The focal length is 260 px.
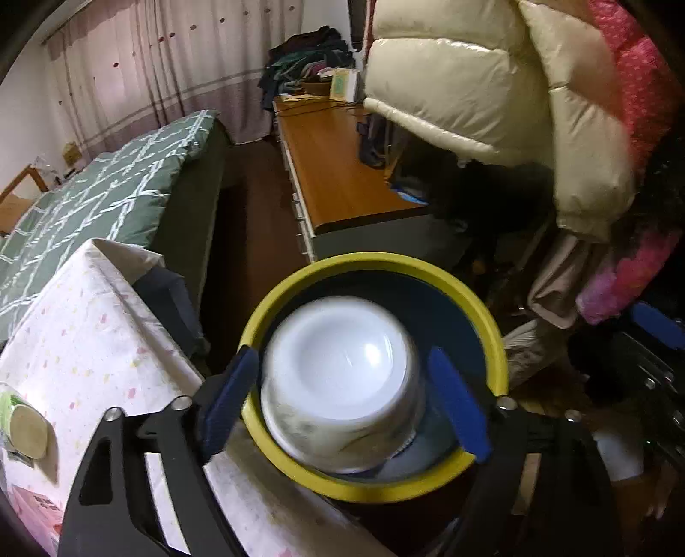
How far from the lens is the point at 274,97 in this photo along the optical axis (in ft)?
4.93

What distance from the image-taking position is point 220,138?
1.47 meters

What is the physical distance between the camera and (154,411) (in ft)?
0.42

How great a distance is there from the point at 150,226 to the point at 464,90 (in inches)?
29.88

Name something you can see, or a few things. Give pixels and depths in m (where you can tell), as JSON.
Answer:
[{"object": "white plastic cup", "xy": [342, 385]}, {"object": "wooden desk", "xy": [342, 171], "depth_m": 0.646}, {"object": "green quilted bed", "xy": [107, 188]}, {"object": "small container", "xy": [25, 428]}, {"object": "white spotted tablecloth", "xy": [98, 342]}]

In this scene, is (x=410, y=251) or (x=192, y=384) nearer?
(x=192, y=384)

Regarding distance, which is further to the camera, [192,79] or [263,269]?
[192,79]

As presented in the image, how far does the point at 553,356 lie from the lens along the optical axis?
31.8 cm

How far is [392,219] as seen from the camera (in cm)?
53.8

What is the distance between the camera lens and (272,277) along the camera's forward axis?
1.24 meters

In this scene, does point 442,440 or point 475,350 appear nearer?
point 442,440

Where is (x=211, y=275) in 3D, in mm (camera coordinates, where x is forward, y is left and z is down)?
(1256, 665, -35)

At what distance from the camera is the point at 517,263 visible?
16.00 inches

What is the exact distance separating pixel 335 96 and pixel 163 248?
1209mm

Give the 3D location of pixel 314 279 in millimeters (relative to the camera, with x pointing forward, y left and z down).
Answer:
(267, 26, -2)

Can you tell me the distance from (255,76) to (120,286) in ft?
8.55

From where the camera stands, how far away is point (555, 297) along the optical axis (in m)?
0.25

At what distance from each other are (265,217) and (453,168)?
1.40m
